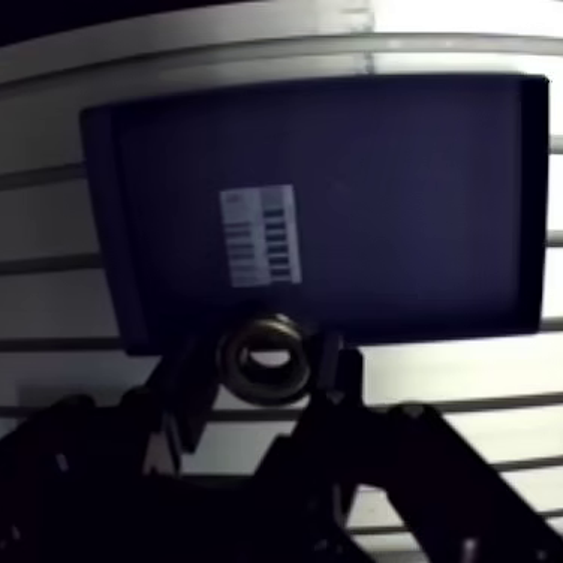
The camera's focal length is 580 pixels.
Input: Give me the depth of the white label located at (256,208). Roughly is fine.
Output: around 27 cm
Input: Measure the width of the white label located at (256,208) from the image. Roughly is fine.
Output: around 4 cm
